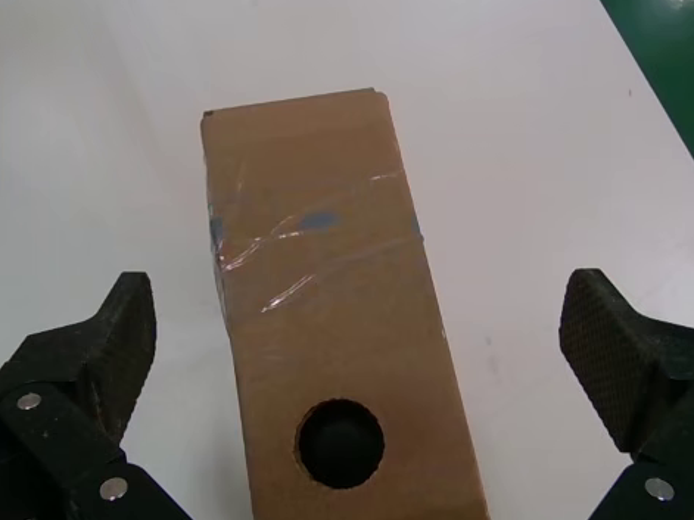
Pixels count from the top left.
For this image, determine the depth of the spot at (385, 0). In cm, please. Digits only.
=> 49.2
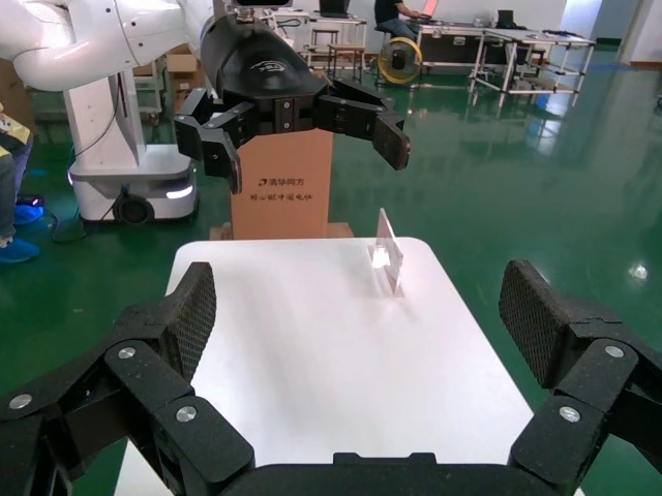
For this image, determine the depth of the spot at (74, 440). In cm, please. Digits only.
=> 9.0
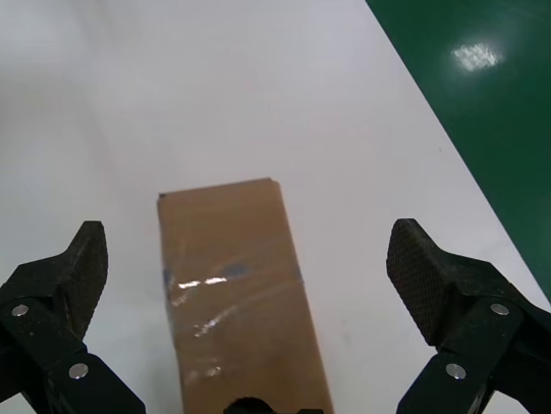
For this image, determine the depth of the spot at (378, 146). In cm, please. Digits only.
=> 49.7
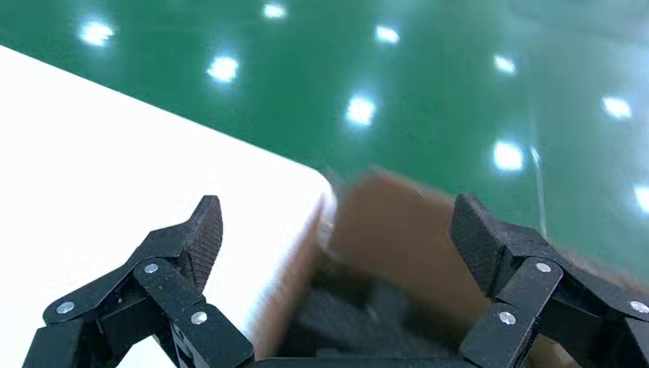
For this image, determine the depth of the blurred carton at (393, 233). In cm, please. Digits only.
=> 36.0
